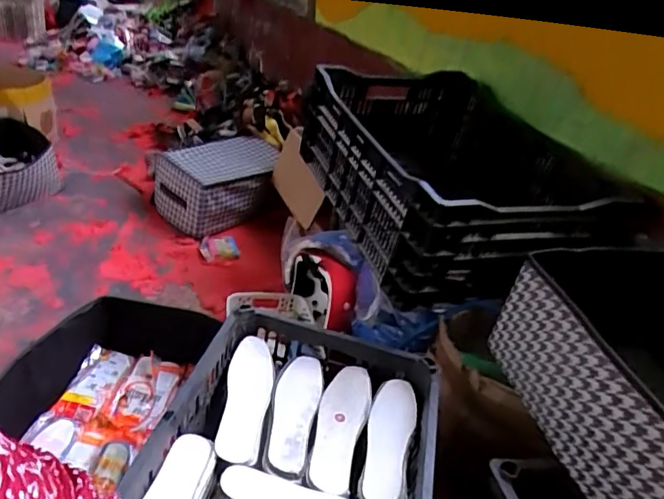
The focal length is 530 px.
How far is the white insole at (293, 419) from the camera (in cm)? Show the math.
Endpoints: (307, 356), (280, 476)
Real span ≈ 18.3 cm
Span in the image = √((307 - 280)² + (476 - 356)²) = 123 px
Distance = focal length × real span / span in the image = 530 × 18.3 / 123 = 78.9 cm
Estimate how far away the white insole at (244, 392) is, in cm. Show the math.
Endpoints: (259, 337), (234, 464)
Real span ≈ 19.4 cm
Span in the image = √((259 - 234)² + (464 - 337)²) = 129 px
Distance = focal length × real span / span in the image = 530 × 19.4 / 129 = 79.7 cm
